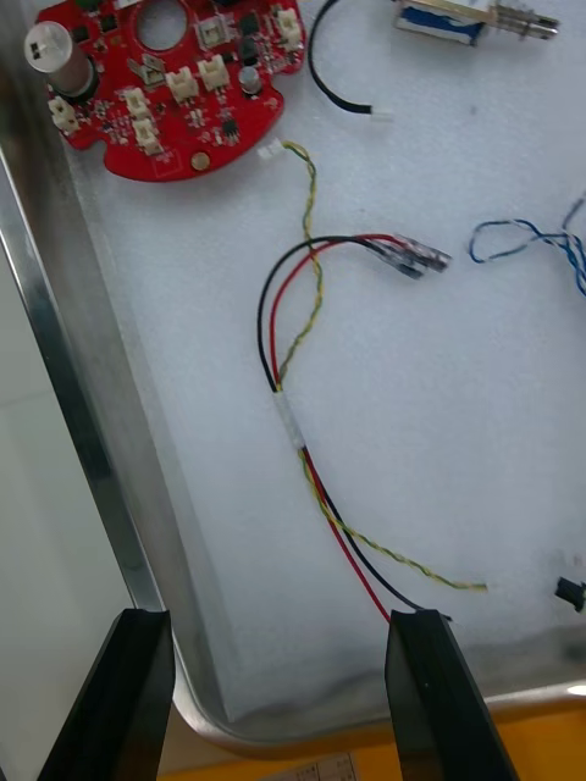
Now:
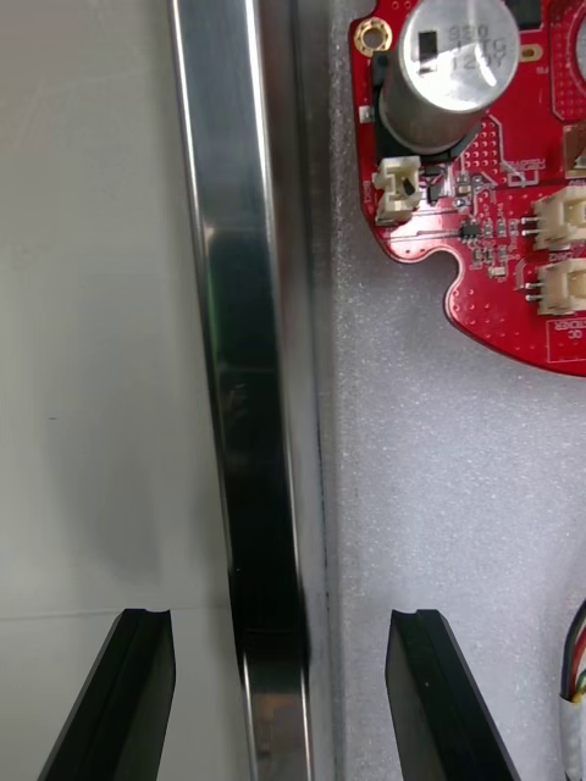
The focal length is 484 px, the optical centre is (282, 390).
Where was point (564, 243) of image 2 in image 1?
[138, 116]
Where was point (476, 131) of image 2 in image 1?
[94, 79]
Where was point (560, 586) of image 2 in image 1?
[236, 313]
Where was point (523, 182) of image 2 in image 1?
[121, 96]
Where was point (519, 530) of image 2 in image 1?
[202, 283]
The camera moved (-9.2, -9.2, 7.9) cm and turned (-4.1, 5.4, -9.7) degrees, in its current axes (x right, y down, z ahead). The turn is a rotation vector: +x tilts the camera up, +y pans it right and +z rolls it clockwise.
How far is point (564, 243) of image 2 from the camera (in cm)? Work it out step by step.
In image 1: (138, 116)
Lens distortion: small
With the camera's turn undone = (138, 116) rotated by (4.1, -5.4, 9.7) degrees = (135, 33)
Disparity in x = 135 − 564 = -429 px
Pixels from centre = 135 − 282 = -147 px
Depth = (focal length × move right − pixels from centre × move ahead) ÷ disparity = (484 × (-9.2) − (-147) × 7.9) ÷ (-429) = (-4452.8 − (-1161.3)) ÷ (-429) = -3291.5 ÷ (-429) = 7.7 cm
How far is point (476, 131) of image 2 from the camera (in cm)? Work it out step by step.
In image 1: (94, 79)
Lens distortion: small
With the camera's turn undone = (94, 79) rotated by (4.1, -5.4, 9.7) degrees = (92, -20)
Disparity in x = 92 − 476 = -384 px
Pixels from centre = 92 − 282 = -190 px
Depth = (focal length × move right − pixels from centre × move ahead) ÷ disparity = (484 × (-9.2) − (-190) × 7.9) ÷ (-384) = (-4452.8 − (-1501)) ÷ (-384) = -2951.8 ÷ (-384) = 7.7 cm
